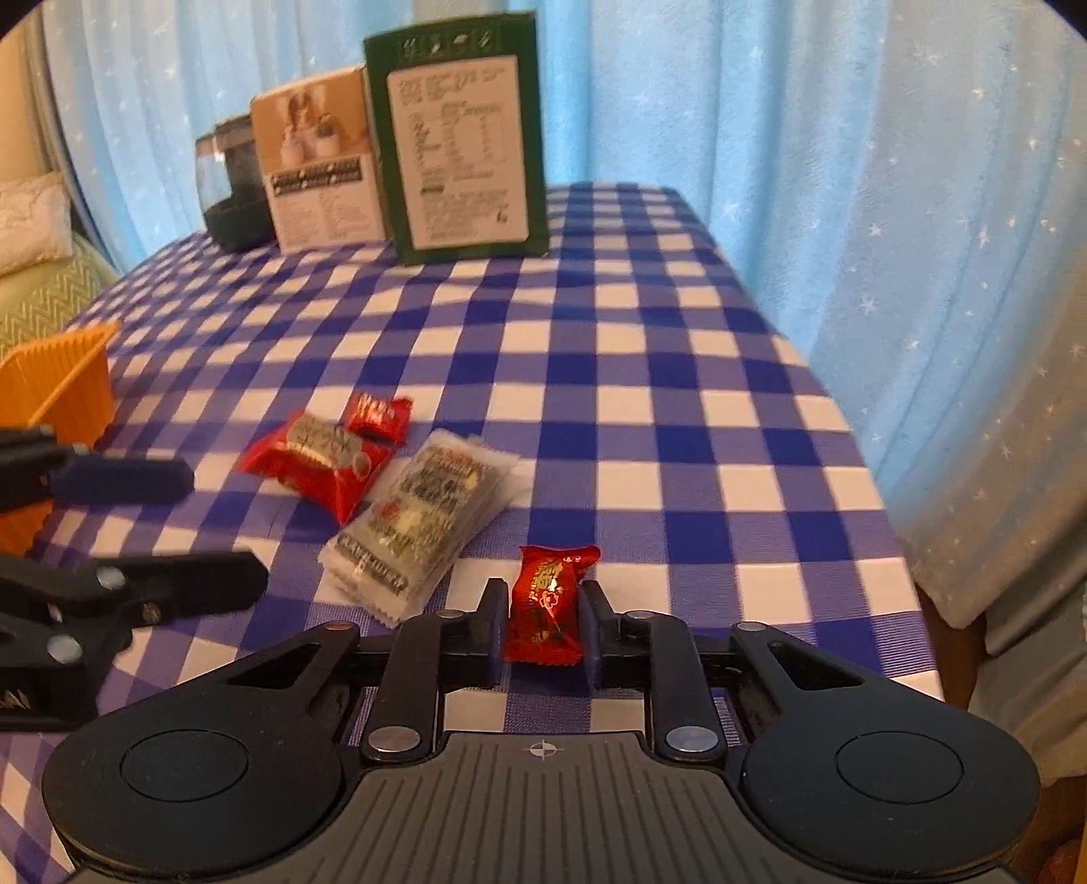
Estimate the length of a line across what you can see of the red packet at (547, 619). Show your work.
Real size: about 3.5 cm
Endpoints: (540, 663), (560, 549)
Apparent size = sqrt((560 - 540)^2 + (663 - 549)^2) = 116 px
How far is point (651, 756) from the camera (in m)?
0.055
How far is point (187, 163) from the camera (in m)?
0.728
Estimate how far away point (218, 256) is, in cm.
49.7
